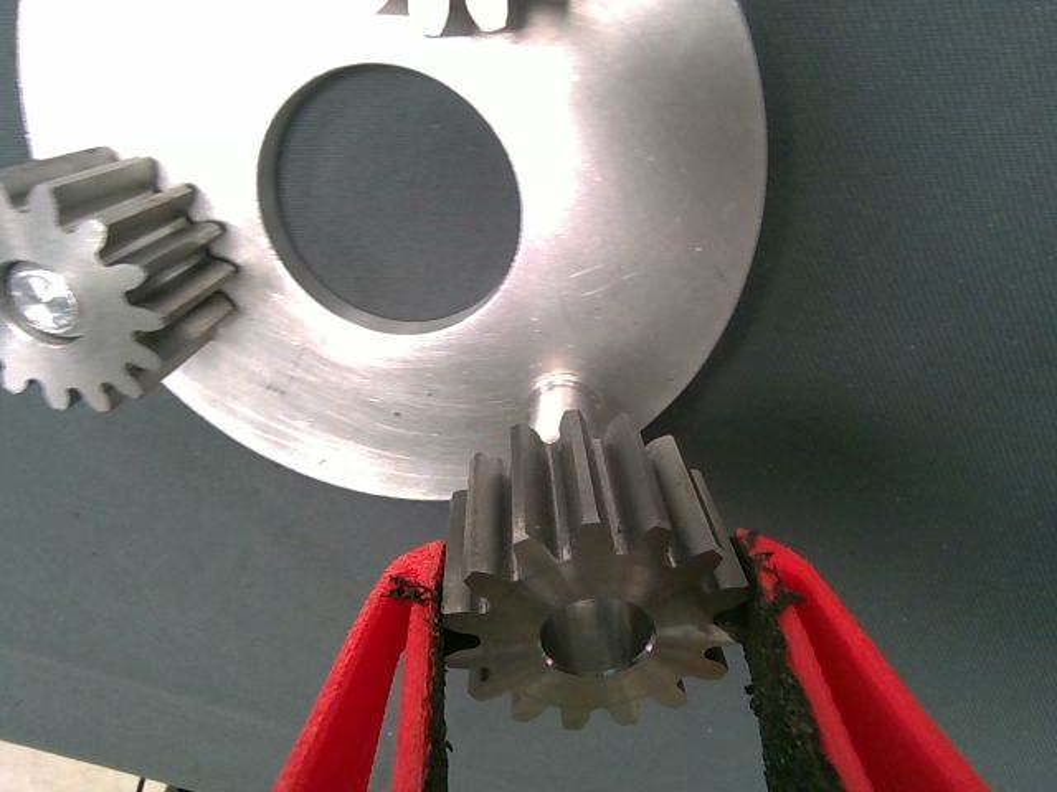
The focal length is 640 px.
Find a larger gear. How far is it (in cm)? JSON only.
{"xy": [592, 573], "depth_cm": 8.0}
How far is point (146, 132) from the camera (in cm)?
11.3
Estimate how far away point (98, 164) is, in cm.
11.0
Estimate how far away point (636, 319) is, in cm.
12.7
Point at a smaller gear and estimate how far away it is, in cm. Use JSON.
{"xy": [111, 279], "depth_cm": 9.9}
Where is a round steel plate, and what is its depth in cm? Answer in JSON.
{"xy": [621, 106], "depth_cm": 10.8}
